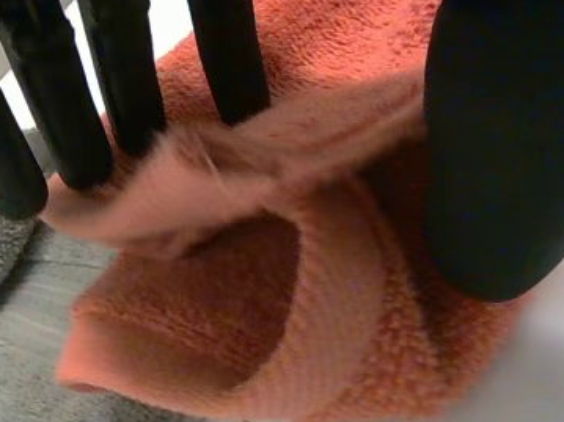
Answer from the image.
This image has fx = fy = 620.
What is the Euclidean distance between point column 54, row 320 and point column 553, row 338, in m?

0.157 meters

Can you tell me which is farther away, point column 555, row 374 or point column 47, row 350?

point column 47, row 350

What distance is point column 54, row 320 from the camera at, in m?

0.207 meters

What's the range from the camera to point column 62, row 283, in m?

0.218 meters

